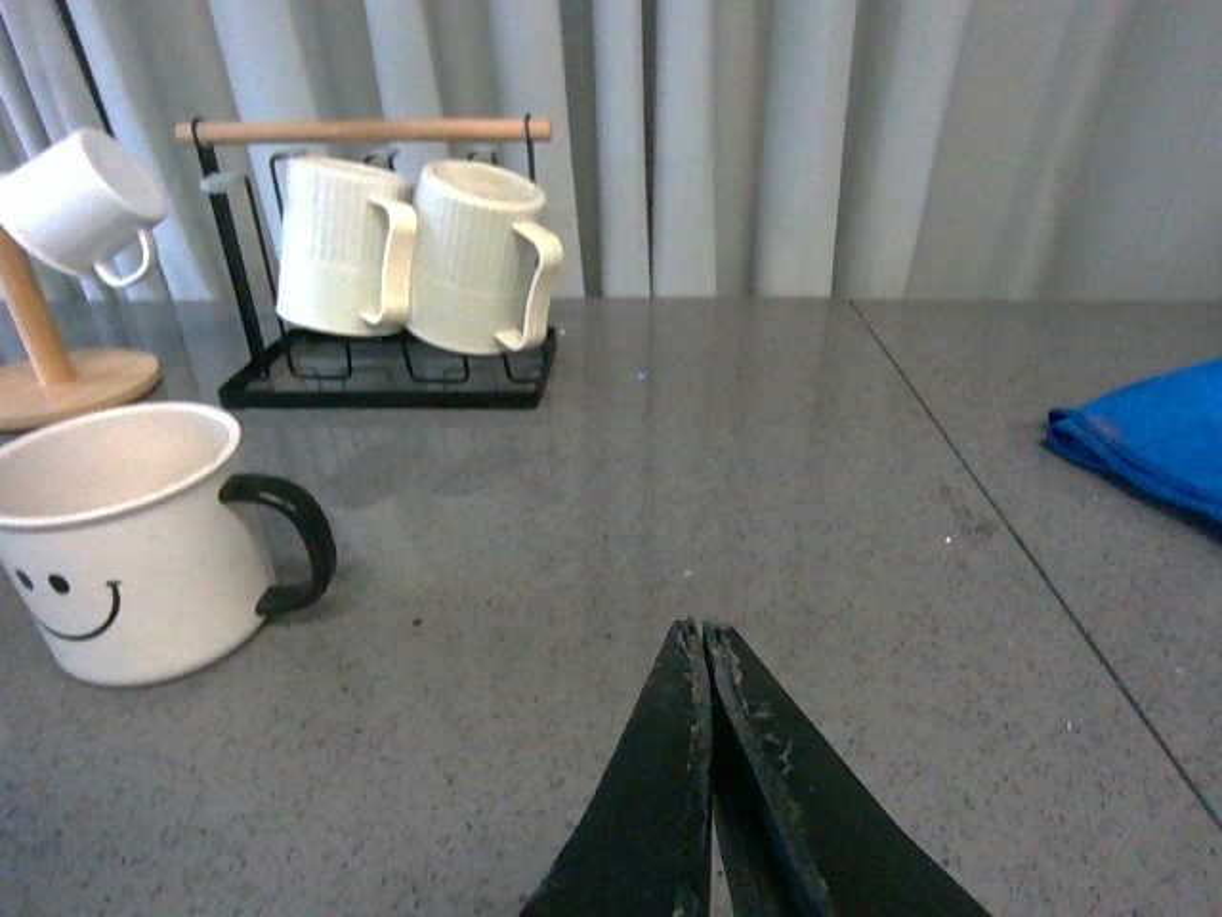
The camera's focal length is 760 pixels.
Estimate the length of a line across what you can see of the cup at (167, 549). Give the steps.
True size ≈ 12.0 cm
Opposite edges: (91, 415), (227, 654)
Size in the image = √((227 − 91)² + (654 − 415)²) = 275 px
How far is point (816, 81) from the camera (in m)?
0.64
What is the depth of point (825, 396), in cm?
54.5
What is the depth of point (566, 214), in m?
0.72
